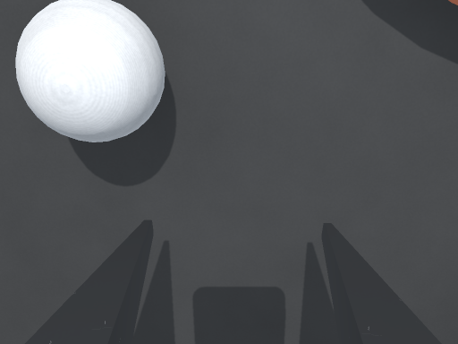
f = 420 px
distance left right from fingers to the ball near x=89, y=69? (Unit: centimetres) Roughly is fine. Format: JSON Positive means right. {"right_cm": -4}
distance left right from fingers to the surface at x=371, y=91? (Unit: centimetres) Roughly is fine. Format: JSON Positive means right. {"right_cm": 5}
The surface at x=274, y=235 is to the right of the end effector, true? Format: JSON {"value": true}
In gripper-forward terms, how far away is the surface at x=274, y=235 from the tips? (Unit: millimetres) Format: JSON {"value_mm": 23}
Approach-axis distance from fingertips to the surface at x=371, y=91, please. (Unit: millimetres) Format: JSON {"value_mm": 33}
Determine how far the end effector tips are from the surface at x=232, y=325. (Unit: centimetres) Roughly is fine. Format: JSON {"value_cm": 8}
